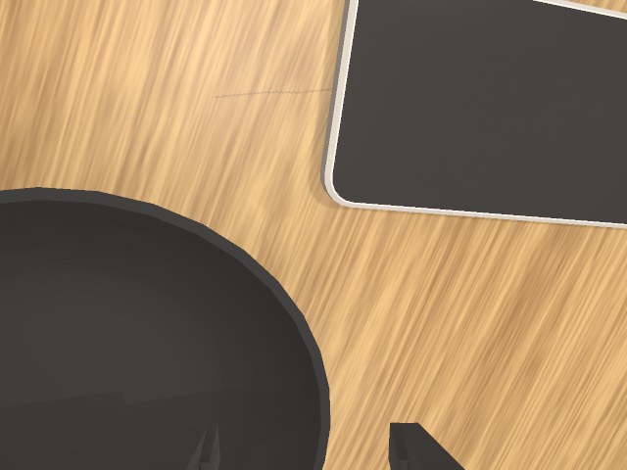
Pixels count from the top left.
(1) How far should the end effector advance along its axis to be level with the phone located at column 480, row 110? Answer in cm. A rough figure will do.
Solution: 6 cm.
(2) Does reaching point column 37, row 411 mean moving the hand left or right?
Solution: Left.
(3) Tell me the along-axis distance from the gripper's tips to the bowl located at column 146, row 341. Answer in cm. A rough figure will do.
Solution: 4 cm.
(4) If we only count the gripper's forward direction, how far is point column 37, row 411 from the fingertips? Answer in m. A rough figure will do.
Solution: 0.03 m.
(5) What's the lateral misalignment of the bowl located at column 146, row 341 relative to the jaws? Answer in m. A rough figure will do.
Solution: Left: 0.05 m.
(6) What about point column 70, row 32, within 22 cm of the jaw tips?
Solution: Yep.
